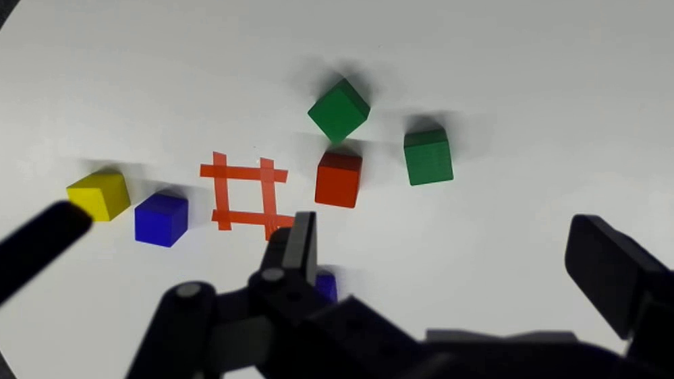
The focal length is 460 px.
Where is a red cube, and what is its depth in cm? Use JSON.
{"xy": [337, 179], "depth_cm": 54.0}
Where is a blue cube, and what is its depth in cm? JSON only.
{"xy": [161, 219], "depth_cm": 59.3}
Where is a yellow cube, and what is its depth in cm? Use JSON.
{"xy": [98, 194], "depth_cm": 59.3}
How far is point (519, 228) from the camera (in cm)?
58.9
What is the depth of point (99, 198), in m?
0.59
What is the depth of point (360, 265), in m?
0.64
